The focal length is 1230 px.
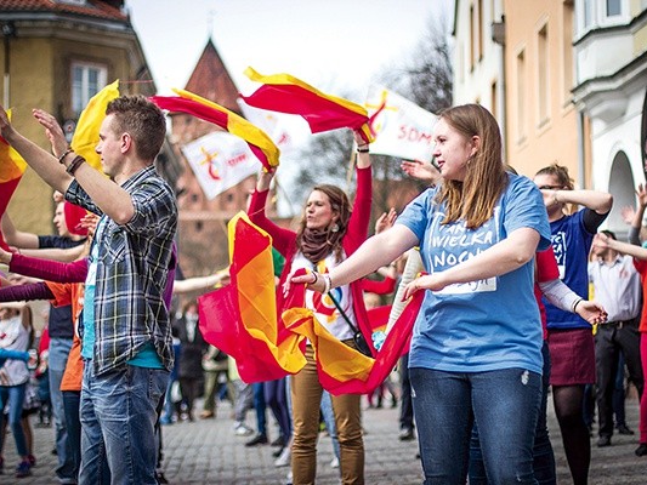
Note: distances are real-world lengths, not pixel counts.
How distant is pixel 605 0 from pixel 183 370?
994 centimetres

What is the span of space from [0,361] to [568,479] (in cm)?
563

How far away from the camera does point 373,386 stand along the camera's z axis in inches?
242

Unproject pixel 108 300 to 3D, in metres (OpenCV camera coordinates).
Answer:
(-0.90, 0.24, 5.15)

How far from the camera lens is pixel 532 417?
4.75 meters

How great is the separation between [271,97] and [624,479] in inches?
167

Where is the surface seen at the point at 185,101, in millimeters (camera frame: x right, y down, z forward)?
(-856, -874, 7604)

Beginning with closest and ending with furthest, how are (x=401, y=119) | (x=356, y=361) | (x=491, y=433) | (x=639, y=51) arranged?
(x=491, y=433) → (x=356, y=361) → (x=401, y=119) → (x=639, y=51)

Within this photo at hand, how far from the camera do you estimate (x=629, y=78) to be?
66.3 ft

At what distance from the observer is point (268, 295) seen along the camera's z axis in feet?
22.6

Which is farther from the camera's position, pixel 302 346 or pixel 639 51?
pixel 639 51

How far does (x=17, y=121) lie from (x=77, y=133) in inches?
1299

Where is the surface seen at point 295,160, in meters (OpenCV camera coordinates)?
(-1.37, -4.03, 60.52)

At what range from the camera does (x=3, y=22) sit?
4106 cm

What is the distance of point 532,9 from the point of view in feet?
93.0

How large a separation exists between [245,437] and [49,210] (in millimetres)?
24518

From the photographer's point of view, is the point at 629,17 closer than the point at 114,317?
No

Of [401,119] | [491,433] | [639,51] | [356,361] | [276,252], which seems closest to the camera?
[491,433]

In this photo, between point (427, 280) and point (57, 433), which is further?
point (57, 433)

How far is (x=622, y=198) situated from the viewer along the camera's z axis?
2263 centimetres

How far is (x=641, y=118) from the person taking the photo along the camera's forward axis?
19.7 meters

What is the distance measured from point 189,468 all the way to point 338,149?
161ft

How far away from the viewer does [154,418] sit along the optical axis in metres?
5.26
